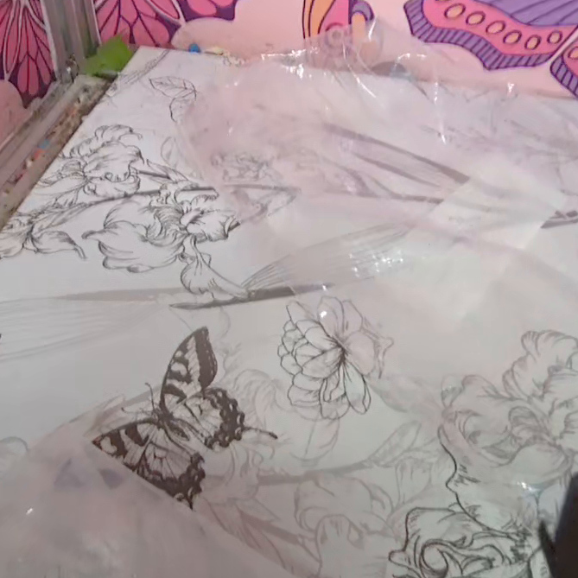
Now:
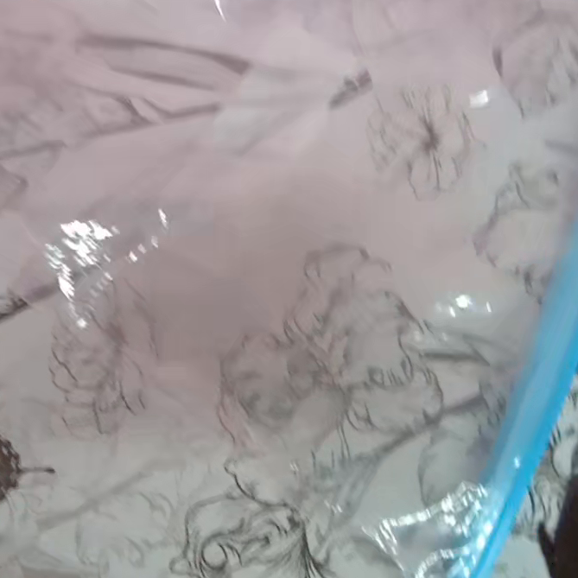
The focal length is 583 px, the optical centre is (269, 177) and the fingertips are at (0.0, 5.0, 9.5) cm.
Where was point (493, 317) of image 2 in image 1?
out of view
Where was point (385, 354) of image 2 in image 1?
out of view
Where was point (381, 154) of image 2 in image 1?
out of view
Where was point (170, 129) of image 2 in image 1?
[396, 205]
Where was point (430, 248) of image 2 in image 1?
out of view
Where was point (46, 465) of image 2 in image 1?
[269, 430]
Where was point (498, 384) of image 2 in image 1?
out of view
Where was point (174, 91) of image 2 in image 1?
[399, 180]
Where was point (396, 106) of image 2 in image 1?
out of view
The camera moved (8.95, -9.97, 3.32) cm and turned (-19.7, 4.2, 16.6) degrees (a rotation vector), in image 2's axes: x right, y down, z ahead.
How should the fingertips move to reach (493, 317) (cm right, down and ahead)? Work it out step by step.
Same point in image 1: out of view, so can't triangulate
Depth by eye: about 24.4 cm
Right of the camera: about 9.4 cm
Down from the camera: about 5.5 cm
Offset = (right, down, depth) - fingertips = (9.4, 5.5, 24.4) - (0.0, 5.0, 9.5) = (9.4, 0.5, 14.9) cm
Between the fingers? no
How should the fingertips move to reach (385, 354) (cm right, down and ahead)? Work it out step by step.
Same point in image 1: out of view, so can't triangulate
Depth by eye: about 24.3 cm
Right of the camera: about 4.9 cm
Down from the camera: about 6.9 cm
Offset = (right, down, depth) - fingertips = (4.9, 6.9, 24.3) - (0.0, 5.0, 9.5) = (4.9, 1.9, 14.8) cm
Between the fingers? no
